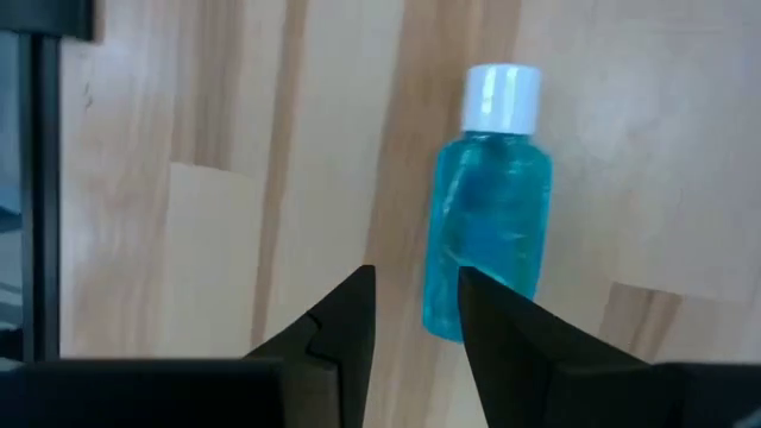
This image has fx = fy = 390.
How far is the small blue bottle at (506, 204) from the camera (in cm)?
12.2
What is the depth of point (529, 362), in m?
0.064
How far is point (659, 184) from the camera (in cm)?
12.7
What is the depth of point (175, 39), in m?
0.150
